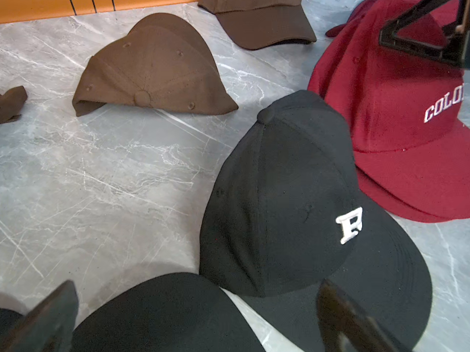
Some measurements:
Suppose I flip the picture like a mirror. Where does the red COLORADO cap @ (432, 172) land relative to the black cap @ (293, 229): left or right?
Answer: left
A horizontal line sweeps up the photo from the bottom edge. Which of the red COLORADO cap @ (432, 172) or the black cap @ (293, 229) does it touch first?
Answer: the black cap
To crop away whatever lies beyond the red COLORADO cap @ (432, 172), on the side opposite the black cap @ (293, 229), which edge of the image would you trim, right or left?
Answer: right
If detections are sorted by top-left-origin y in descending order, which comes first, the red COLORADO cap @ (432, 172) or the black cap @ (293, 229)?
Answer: the black cap
